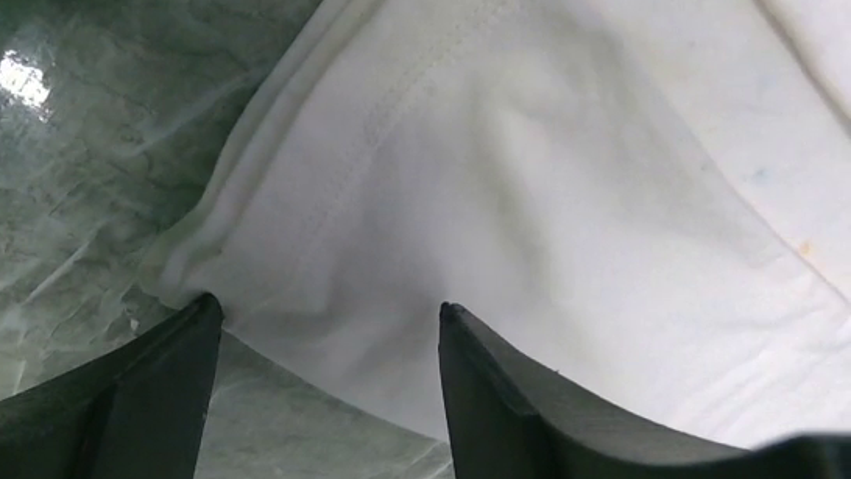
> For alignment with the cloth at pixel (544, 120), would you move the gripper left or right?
Right
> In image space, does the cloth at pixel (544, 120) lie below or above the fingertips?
Above
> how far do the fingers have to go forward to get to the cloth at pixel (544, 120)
1.5 inches
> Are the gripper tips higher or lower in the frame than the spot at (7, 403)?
Higher
